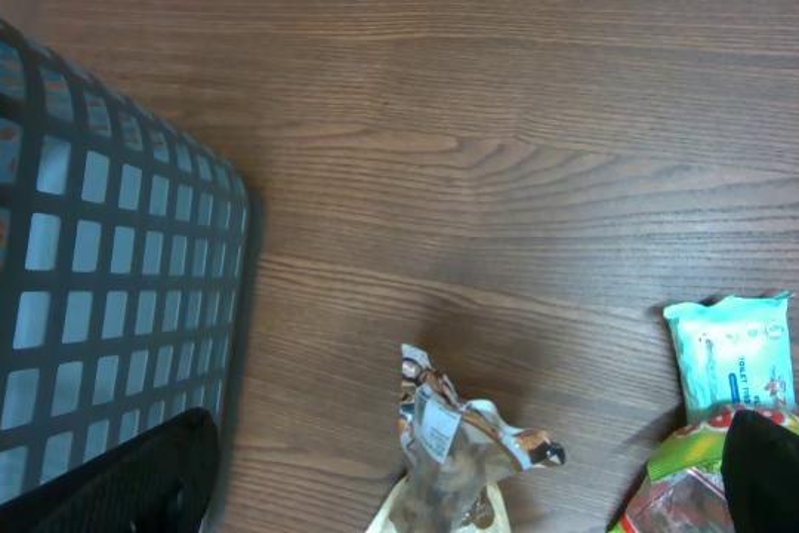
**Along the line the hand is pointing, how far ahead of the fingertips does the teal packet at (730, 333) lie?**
20.1 cm

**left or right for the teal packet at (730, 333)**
right

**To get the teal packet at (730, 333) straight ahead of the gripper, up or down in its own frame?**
down

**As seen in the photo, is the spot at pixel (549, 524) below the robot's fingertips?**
yes

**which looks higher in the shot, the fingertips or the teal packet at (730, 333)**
the teal packet at (730, 333)

